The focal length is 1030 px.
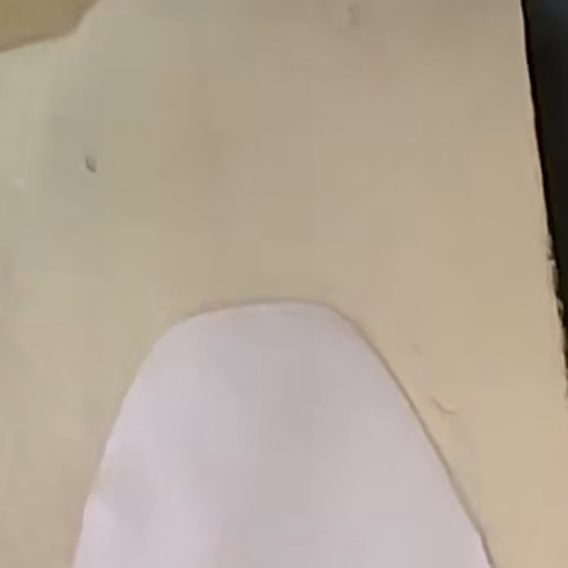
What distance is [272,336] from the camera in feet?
0.772

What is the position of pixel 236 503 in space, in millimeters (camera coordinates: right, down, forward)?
(-10, 45, 214)

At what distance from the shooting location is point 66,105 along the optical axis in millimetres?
262

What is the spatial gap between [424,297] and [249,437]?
59 mm

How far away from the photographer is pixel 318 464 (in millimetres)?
221

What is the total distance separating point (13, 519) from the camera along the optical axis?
21.7 cm

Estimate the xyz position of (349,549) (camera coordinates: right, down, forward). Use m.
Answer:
(0.013, 0.054, 0.215)

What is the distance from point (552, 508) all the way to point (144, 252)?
0.108m

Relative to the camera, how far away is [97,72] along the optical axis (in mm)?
268

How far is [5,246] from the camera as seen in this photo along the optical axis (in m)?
0.243

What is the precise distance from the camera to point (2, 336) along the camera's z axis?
0.764 feet

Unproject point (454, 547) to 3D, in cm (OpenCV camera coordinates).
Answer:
(3.5, 5.4, 22.0)

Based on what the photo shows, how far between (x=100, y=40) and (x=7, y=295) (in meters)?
0.079

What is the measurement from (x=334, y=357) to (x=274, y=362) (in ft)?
0.046

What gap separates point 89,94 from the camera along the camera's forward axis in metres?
0.265

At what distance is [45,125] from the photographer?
0.849 ft
